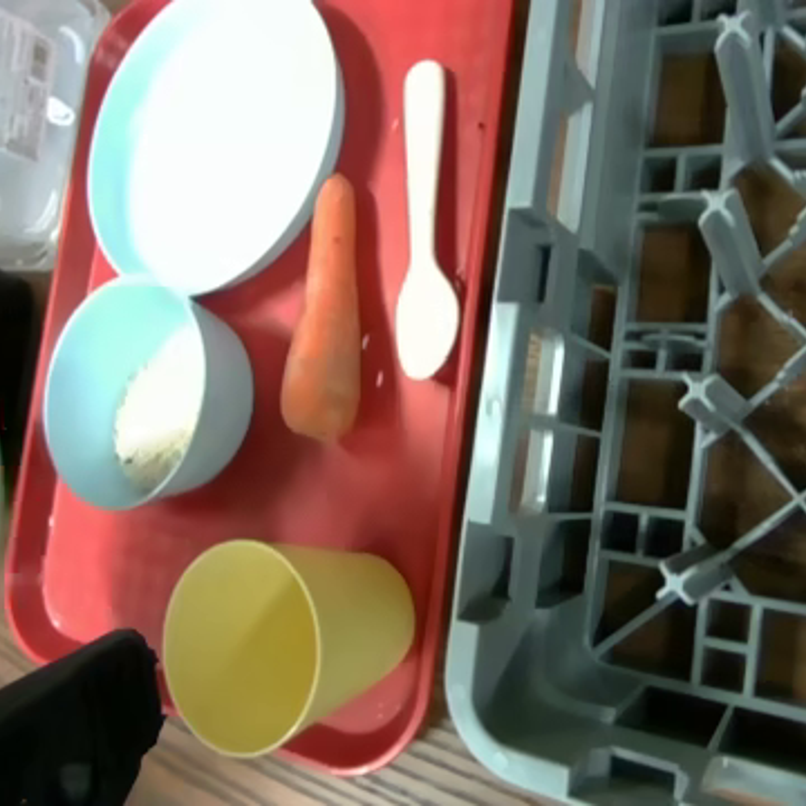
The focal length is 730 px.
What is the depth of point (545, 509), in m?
0.245
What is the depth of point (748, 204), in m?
0.284
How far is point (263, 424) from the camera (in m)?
0.377
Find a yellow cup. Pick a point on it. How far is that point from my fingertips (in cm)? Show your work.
Where the fingertips would meet: pixel (497, 667), depth ≈ 9.5 cm
Yellow cup: pixel (285, 639), depth ≈ 30.8 cm
Forward = object depth - fingertip depth = 30.8 - 9.5 = 21.3 cm
Right of the fingertips ≈ -9.1 cm
Down from the fingertips ≈ 6.7 cm
Total distance = √(forward² + right² + down²) = √(21.3² + (-9.1)² + 6.7²) = 24.1 cm
